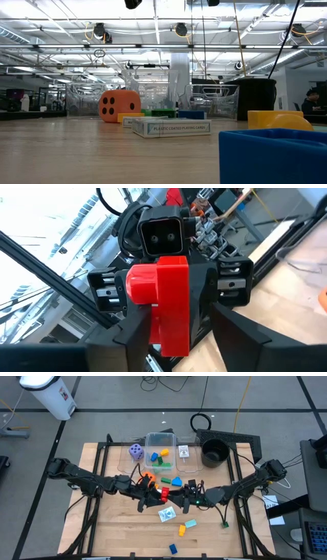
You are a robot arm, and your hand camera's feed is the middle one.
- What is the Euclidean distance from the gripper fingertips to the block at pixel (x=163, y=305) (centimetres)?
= 1.6
